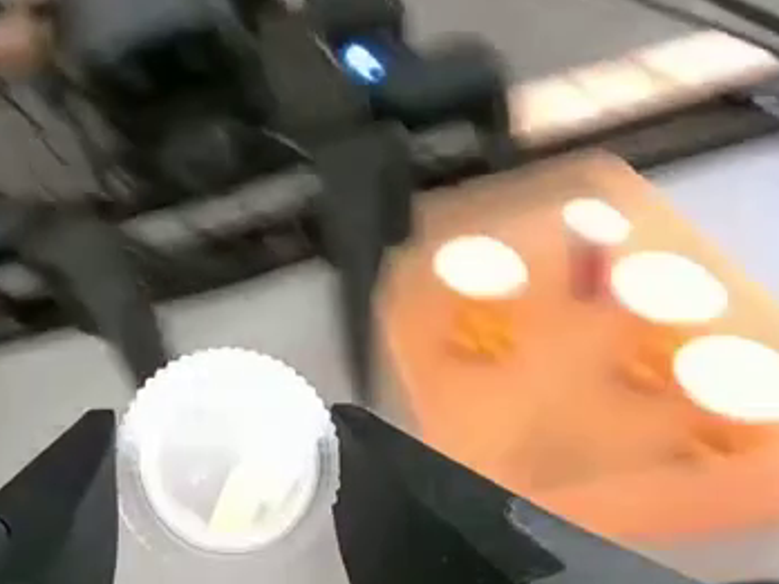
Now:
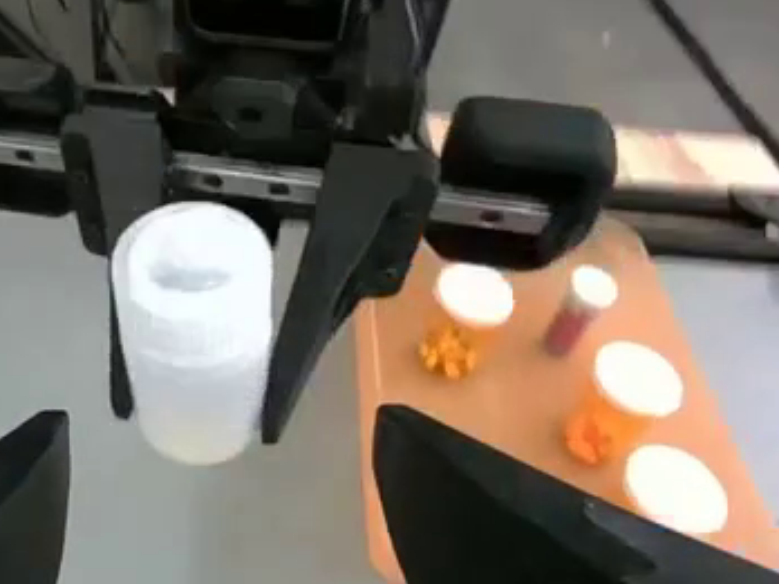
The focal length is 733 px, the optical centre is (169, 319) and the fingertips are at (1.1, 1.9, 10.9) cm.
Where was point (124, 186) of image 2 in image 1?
[91, 276]
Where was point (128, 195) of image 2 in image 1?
[99, 280]
